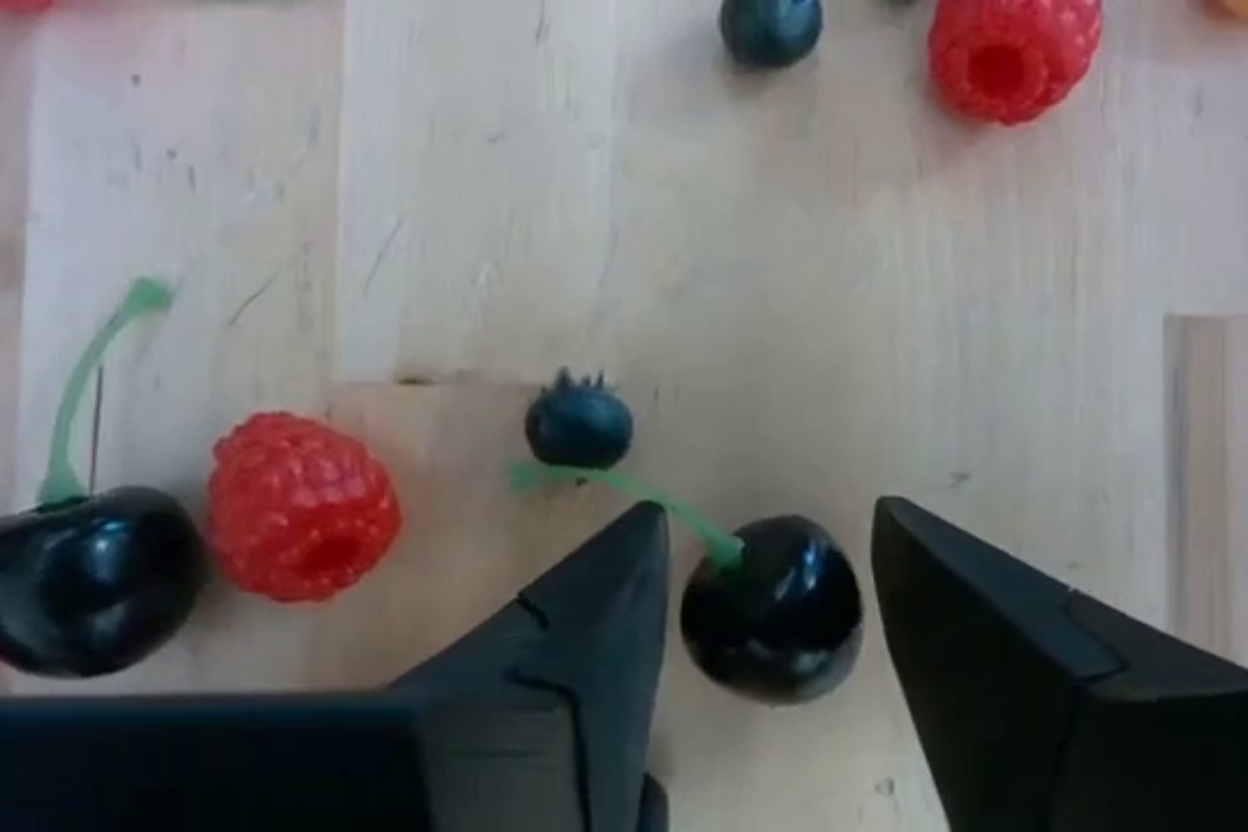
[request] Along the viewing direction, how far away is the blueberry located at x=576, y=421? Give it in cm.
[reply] 11.1 cm
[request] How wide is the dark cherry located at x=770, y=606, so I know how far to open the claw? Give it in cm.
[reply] 2.4 cm
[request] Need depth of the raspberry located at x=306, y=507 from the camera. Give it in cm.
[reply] 9.6 cm
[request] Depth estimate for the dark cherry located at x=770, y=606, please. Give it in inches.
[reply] 3.8 in
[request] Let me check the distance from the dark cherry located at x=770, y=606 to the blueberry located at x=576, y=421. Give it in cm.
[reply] 3.9 cm
